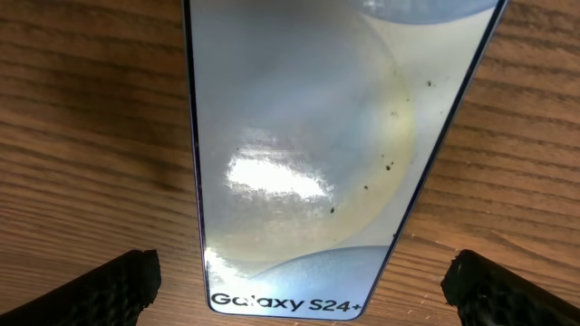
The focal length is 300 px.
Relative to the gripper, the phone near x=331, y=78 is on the right.
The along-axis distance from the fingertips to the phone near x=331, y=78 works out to 0.4 in.
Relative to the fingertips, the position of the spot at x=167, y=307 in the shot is lower.
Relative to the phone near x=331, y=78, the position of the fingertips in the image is lower.
